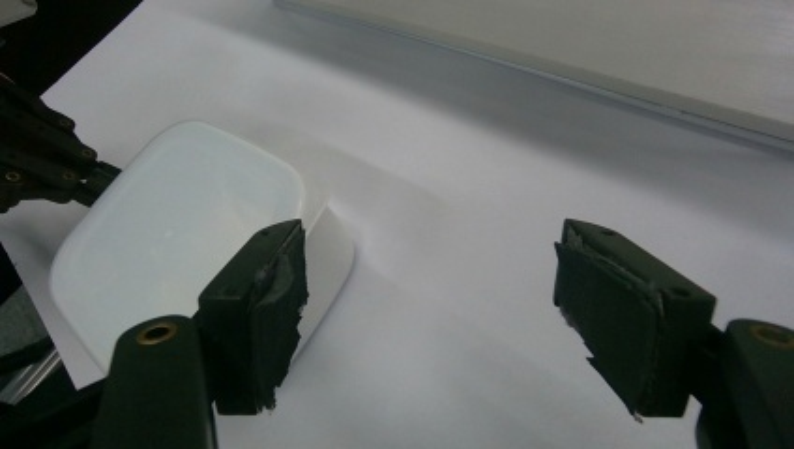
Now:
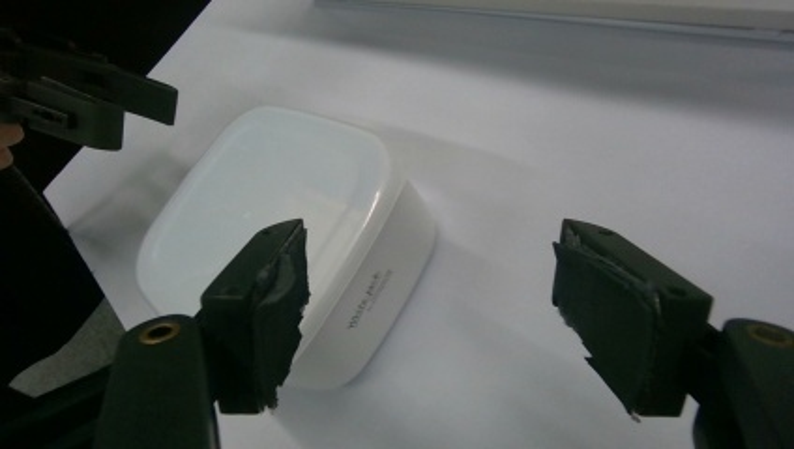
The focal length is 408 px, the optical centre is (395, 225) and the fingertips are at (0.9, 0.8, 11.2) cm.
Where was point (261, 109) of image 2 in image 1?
[188, 124]
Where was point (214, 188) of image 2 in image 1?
[136, 204]
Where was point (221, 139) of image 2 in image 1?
[148, 154]
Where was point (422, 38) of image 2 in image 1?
[371, 57]
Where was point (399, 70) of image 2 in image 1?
[345, 87]
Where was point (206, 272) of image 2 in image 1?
[124, 284]
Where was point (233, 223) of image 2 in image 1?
[156, 240]
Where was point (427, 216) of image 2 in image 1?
[345, 236]
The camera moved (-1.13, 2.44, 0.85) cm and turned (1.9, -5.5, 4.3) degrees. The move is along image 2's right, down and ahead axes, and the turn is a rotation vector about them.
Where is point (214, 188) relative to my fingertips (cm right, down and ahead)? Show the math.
In image 1: (136, 204)
Lens distortion: small
Without the rotation = (136, 204) rotated by (-1.9, 5.5, -4.3) degrees = (188, 235)
Parallax in y = 235 - 188 = 47 px
Pixels from centre = 235 - 225 = 10 px
Depth = (focal length * move down - pixels from centre * move ahead) / parallax = (408 * 2.44 - 10 * 0.85) / 47 = (995.52 - 8.5) / 47 = 987.02 / 47 = 21.0 cm
Right of the camera = (x - centre x) * depth / focal length = (214 - 395) * 21.0 / 408 = -9.3 cm
Down from the camera = (y - centre y) * depth / focal length = (188 - 225) * 21.0 / 408 = -1.9 cm
From the fingertips = (right, down, depth) - fingertips = (-9.3, -1.9, 21.0) - (0.9, 0.8, 11.2) = (-10.2, -2.7, 9.8) cm
Between the fingers? no
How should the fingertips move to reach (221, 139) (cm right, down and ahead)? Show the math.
In image 1: (148, 154)
Lens distortion: small
Without the rotation = (148, 154) rotated by (-1.9, 5.5, -4.3) degrees = (196, 187)
Parallax in y = 187 - 139 = 48 px
Pixels from centre = 187 - 225 = -38 px
Depth = (focal length * move down - pixels from centre * move ahead) / parallax = (408 * 2.44 - (-38) * 0.85) / 48 = (995.52 - (-32.3)) / 48 = 1027.82 / 48 = 21.4 cm
Right of the camera = (x - centre x) * depth / focal length = (221 - 395) * 21.4 / 408 = -9.1 cm
Down from the camera = (y - centre y) * depth / focal length = (139 - 225) * 21.4 / 408 = -4.5 cm
From the fingertips = (right, down, depth) - fingertips = (-9.1, -4.5, 21.4) - (0.9, 0.8, 11.2) = (-10.0, -5.3, 10.2) cm
Between the fingers? no
